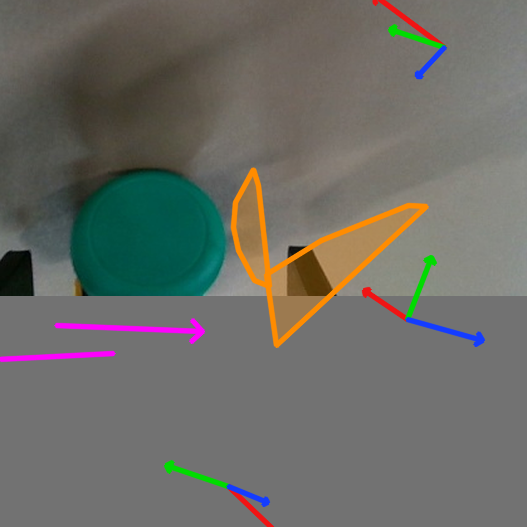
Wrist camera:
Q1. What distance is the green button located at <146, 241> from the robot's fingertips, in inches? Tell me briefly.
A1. 2.1 inches from the fingertips.

